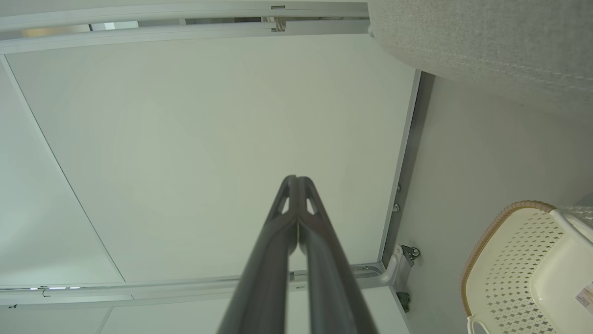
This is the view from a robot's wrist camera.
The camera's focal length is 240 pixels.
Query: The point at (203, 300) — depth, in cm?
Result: It's roughly 96.0cm from the lens.
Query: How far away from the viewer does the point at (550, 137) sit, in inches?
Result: I'd estimate 17.4in.
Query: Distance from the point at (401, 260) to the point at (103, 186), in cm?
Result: roughly 114.5cm
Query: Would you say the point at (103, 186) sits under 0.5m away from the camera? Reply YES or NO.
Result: NO
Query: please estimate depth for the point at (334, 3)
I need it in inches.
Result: Roughly 24.4in.
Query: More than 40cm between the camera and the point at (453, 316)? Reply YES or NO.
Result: YES
